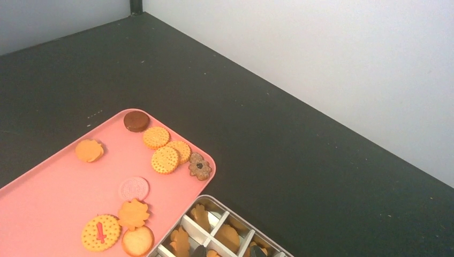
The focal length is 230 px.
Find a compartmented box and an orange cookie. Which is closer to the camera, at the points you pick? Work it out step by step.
Compartmented box: at (214, 236), depth ≈ 31.6 cm
Orange cookie: at (156, 136), depth ≈ 42.4 cm
Comparison: 31.6 < 42.4
Closer to the camera: compartmented box
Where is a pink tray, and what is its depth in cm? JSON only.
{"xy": [65, 192], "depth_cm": 33.9}
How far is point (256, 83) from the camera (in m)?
0.619
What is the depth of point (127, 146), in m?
0.410
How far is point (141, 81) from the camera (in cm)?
53.0
